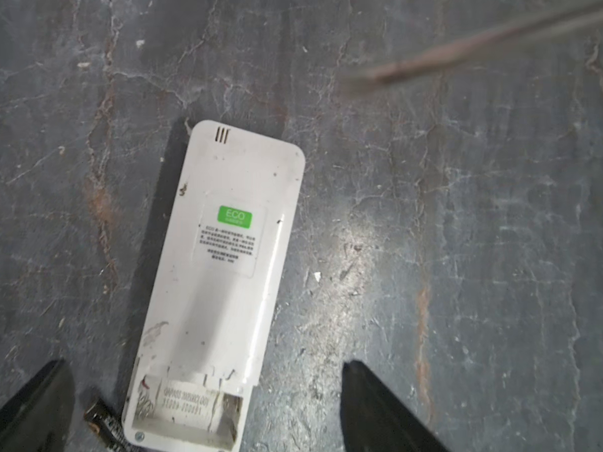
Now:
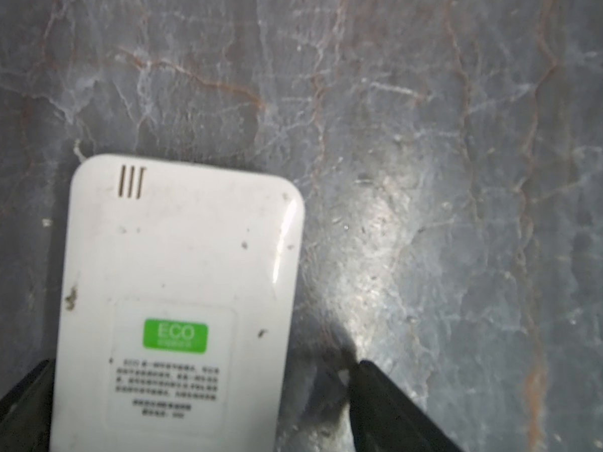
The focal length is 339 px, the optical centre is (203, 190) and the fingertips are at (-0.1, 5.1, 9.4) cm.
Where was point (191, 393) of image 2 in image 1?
[239, 249]
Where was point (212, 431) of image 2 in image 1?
[247, 273]
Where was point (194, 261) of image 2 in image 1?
[249, 179]
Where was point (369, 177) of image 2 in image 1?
[340, 165]
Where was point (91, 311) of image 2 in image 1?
[193, 197]
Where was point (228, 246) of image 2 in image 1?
[266, 173]
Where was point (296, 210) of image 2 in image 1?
[301, 161]
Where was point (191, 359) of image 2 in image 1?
[241, 230]
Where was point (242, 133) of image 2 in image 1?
[275, 129]
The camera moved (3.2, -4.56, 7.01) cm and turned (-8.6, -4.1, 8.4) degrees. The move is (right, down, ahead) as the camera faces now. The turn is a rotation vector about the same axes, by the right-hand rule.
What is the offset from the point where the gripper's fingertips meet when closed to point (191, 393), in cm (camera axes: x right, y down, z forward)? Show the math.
Same point in image 1: (239, 249)
Lens distortion: small
Without the rotation = (239, 249) rotated by (8.6, 4.1, -8.4) degrees = (268, 190)
Shift in y = 190 - 393 = -203 px
Pixels from centre = 190 - 190 = 0 px
Depth = (focal length * move down - pixels from centre * move ahead) / shift = (339 * (-4.56) - 0 * 7.01) / (-203) = (-1545.84 - 0) / (-203) = -1545.84 / (-203) = 7.6 cm
Right of the camera ~ -0.3 cm
Down from the camera ~ 4.3 cm
From the fingertips = (right, down, depth) - fingertips = (-0.3, 4.3, 7.6) - (-0.1, 5.1, 9.4) = (-0.2, -0.8, -1.8) cm
Is that point where the fingertips would close? maybe
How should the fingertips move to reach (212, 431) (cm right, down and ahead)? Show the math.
Same point in image 1: (247, 273)
Lens distortion: small
Without the rotation = (247, 273) rotated by (8.6, 4.1, -8.4) degrees = (278, 213)
Shift in y = 213 - 431 = -218 px
Pixels from centre = 213 - 190 = 23 px
Depth = (focal length * move down - pixels from centre * move ahead) / shift = (339 * (-4.56) - 23 * 7.01) / (-218) = (-1545.84 - 161.23) / (-218) = -1707.07 / (-218) = 7.8 cm
Right of the camera ~ 0.2 cm
Down from the camera ~ 5.2 cm
From the fingertips = (right, down, depth) - fingertips = (0.2, 5.2, 7.8) - (-0.1, 5.1, 9.4) = (0.3, 0.1, -1.6) cm
Is that point where the fingertips would close? yes
